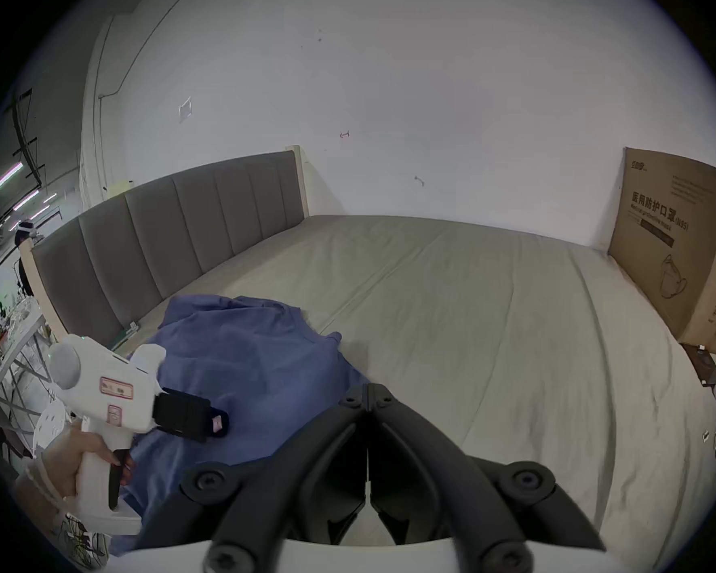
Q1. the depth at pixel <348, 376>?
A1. 29.5 cm

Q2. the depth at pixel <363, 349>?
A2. 34.0 cm

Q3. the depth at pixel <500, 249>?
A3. 61.9 cm

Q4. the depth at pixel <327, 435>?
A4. 6.7 cm

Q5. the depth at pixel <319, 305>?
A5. 45.1 cm

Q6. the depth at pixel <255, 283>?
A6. 56.2 cm

